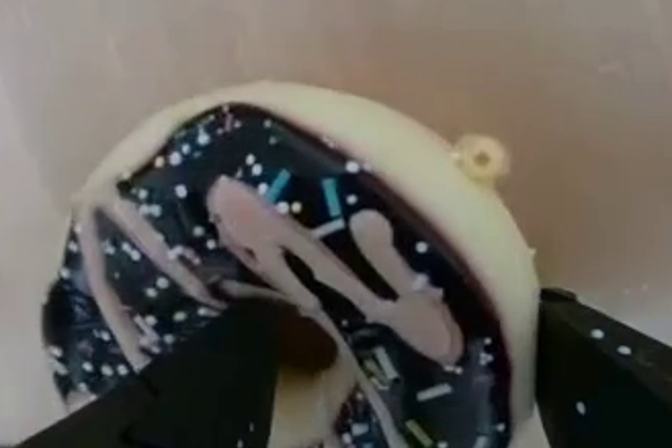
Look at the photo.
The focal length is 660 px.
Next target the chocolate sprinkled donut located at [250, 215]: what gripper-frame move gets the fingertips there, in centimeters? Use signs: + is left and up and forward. 2.3, 2.2, -1.2
